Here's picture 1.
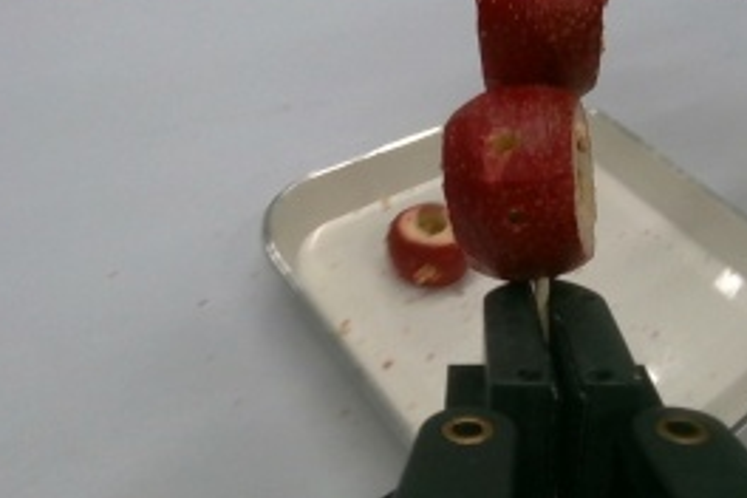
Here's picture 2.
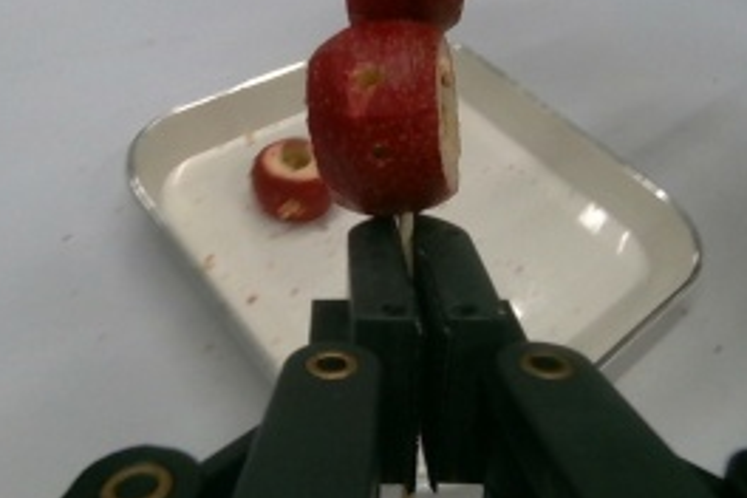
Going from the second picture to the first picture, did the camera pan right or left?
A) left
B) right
A
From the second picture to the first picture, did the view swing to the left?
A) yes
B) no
A
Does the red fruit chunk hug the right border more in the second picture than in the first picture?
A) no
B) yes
A
